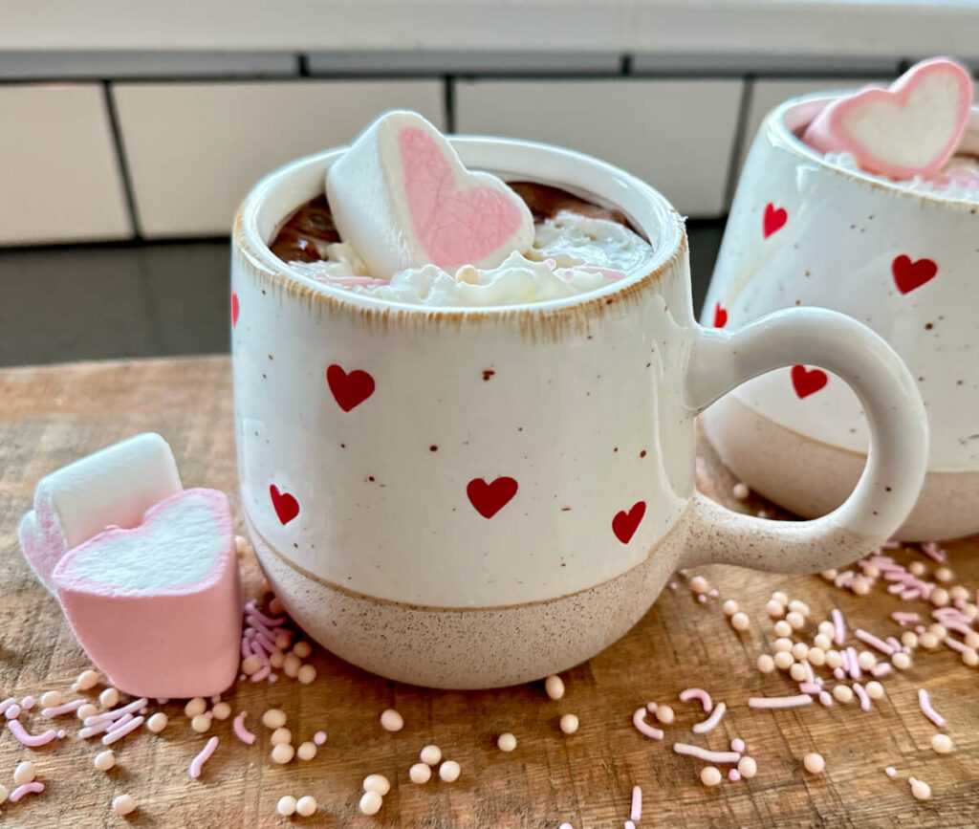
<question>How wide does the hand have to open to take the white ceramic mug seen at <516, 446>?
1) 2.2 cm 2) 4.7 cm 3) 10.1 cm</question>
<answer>3) 10.1 cm</answer>
